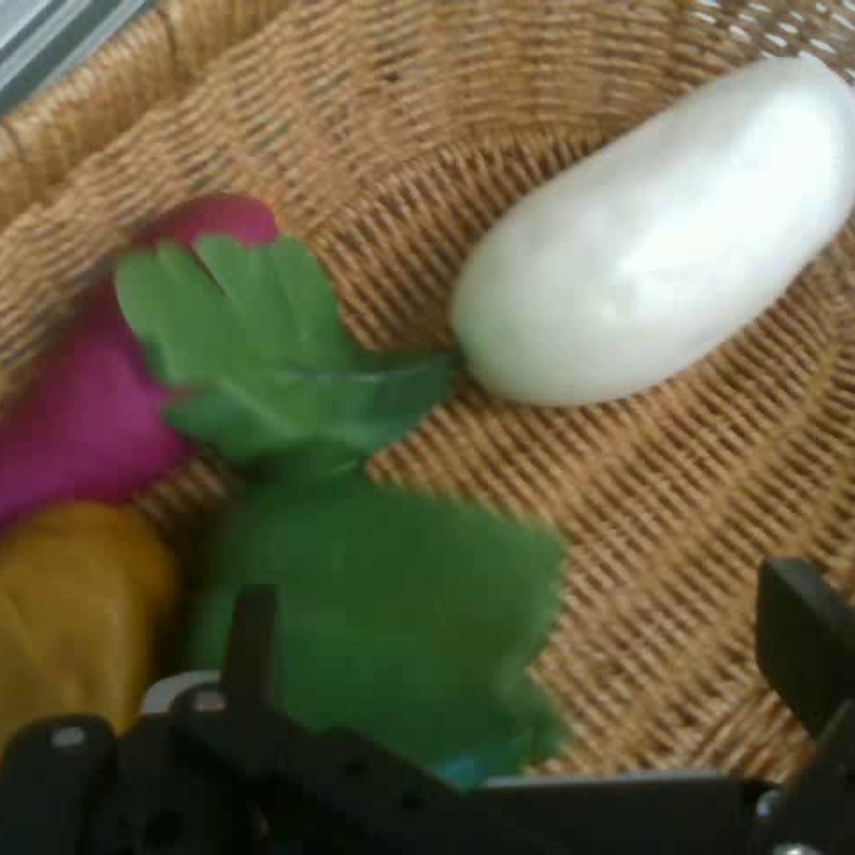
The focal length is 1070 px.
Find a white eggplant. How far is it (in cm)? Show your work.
Location: (674, 241)
Opposite edges: (609, 144), (729, 337)
Size in the image = √((729 - 609)² + (337 - 144)²) = 227 px
Real size ≈ 5.7 cm
Depth = focal length · real size / size in the image = 1070 · 5.7 / 227 = 26.9 cm
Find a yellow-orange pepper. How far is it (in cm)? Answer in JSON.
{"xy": [41, 643], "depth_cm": 20.9}
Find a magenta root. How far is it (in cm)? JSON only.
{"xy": [88, 419], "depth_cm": 23.6}
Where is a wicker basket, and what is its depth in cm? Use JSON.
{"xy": [460, 107], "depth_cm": 31.8}
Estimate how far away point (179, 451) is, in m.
0.247
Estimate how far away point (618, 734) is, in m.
0.274
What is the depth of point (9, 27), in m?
0.337
